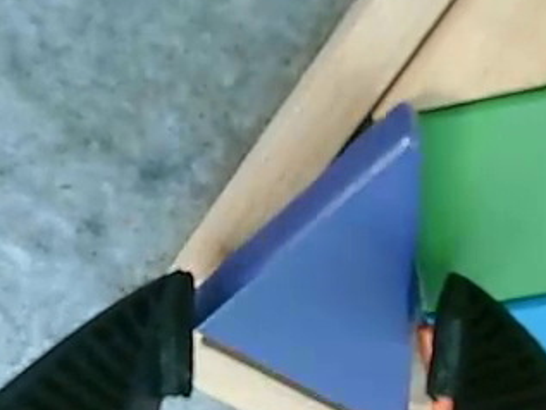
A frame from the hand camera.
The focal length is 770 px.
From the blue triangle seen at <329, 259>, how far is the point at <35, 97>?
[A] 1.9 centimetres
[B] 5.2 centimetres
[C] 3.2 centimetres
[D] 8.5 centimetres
B
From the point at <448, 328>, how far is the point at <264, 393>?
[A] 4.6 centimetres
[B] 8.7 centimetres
A
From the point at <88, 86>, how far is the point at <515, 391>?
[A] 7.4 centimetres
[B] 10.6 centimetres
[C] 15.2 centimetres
A
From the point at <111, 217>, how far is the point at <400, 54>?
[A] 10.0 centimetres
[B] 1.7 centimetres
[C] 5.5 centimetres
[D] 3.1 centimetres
C
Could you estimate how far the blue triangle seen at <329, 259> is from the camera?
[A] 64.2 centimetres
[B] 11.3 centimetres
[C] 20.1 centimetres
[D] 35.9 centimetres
B
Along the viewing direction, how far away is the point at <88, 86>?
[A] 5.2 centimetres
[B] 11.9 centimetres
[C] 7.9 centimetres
B
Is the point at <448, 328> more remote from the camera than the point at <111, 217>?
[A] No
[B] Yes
A
